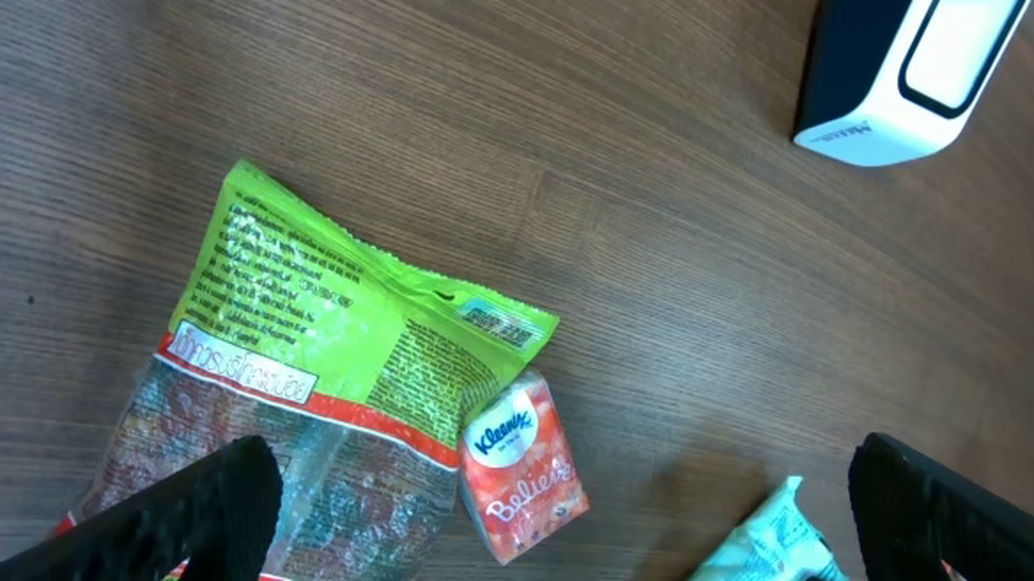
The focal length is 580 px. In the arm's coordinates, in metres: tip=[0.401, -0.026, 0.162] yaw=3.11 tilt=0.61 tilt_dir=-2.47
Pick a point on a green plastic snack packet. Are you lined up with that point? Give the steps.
Green plastic snack packet: pixel (337, 351)
Where the gripper would land if it went straight down: (396, 326)
Offset right in the picture ≈ -0.020 m
Offset up in the picture ≈ -0.008 m
Picture right, in the arm's axes = (cos(yaw), sin(yaw)) = (cos(3.11), sin(3.11)) = (-1.000, 0.032)
Picture up, in the arm's axes = (-sin(yaw), cos(yaw)) = (-0.032, -1.000)
Move = offset right × picture right + offset up × picture up = -0.020 × (-1.000, 0.032) + (-0.008) × (-0.032, -1.000) = (0.020, 0.007) m
Target = tip + move = (0.401, -0.026) + (0.020, 0.007) = (0.421, -0.019) m
Distance to move = √(0.020² + 0.007²) = 0.021 m
Lined up (within 0.02 m)? 0.021 ≥ 0.02, so no
